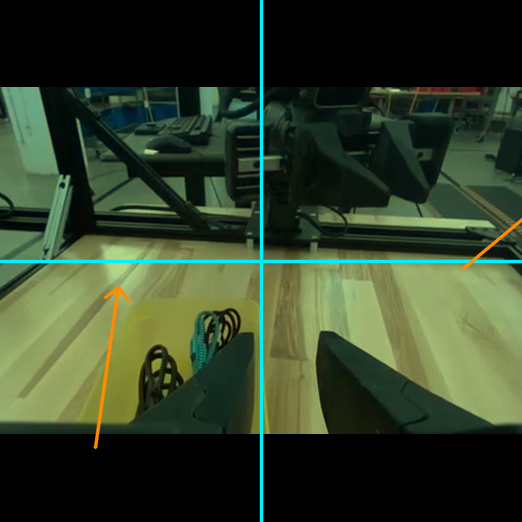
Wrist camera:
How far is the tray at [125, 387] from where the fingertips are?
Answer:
25.2 centimeters
